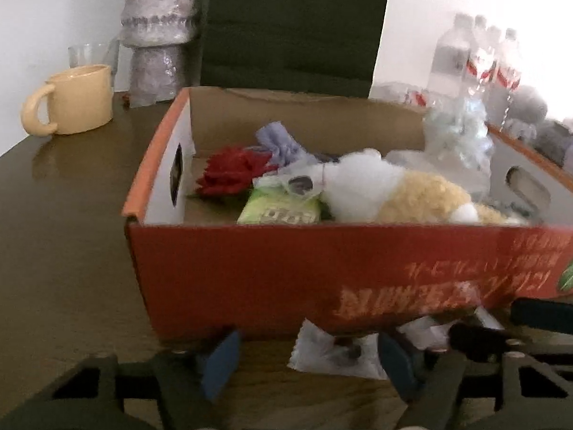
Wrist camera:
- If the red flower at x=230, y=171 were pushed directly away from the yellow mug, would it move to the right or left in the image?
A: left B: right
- B
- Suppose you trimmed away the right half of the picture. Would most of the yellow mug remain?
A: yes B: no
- A
